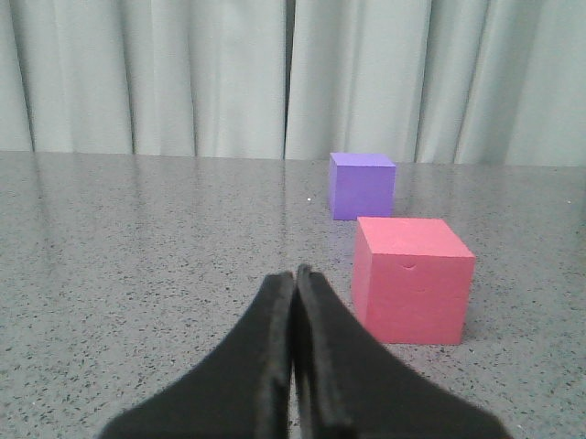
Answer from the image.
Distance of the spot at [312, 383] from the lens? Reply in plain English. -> The spot at [312, 383] is at a depth of 3.1 inches.
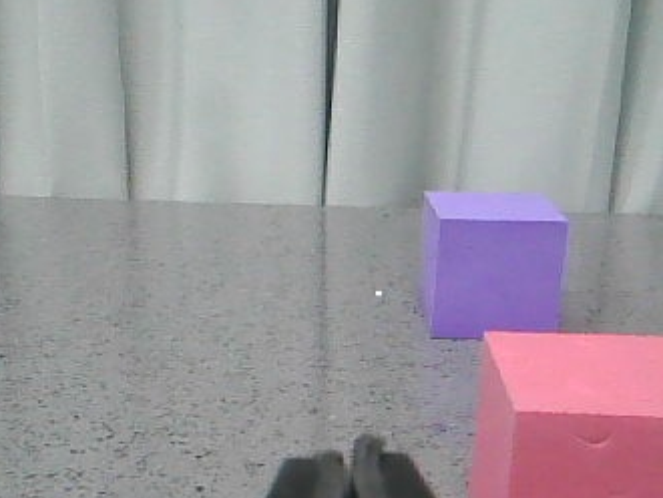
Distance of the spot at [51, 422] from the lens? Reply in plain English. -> The spot at [51, 422] is at a depth of 14.9 inches.
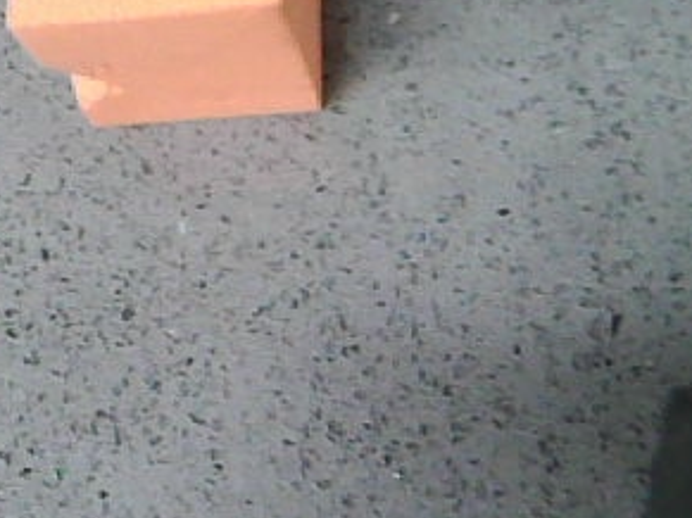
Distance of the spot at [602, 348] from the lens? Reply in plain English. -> The spot at [602, 348] is at a depth of 10.7 inches.
